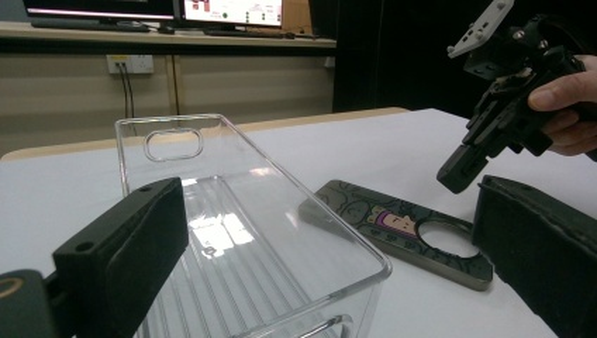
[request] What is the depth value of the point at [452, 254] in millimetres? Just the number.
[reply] 240
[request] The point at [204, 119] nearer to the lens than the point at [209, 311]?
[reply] No.
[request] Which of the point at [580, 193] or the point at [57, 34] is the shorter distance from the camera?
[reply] point at [580, 193]
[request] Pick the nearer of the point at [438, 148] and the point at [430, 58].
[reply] point at [438, 148]
